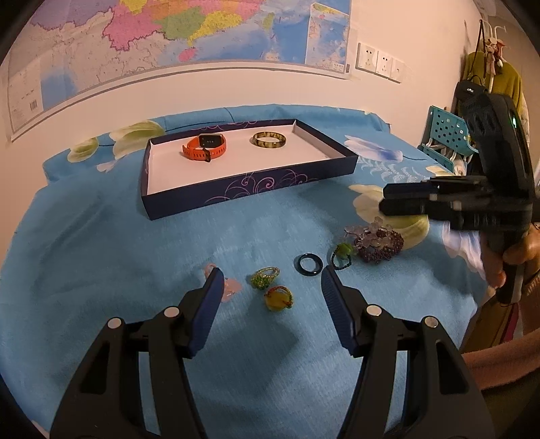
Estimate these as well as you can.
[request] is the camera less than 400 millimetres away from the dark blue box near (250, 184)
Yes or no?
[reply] yes
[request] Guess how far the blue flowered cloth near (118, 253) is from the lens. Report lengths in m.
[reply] The camera is 0.161 metres from the blue flowered cloth near (118, 253).
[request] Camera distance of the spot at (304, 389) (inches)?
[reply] 3.9 inches.
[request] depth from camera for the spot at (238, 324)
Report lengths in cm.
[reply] 13.2 centimetres or so.
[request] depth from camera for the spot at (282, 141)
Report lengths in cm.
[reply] It's roughly 35.4 centimetres from the lens.
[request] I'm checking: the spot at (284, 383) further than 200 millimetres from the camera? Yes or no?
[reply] no
